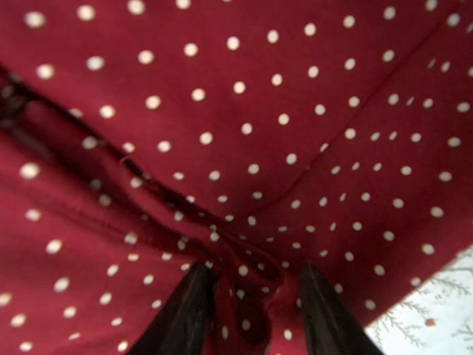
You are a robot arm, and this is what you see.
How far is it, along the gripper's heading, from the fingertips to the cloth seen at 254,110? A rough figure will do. 2 centimetres
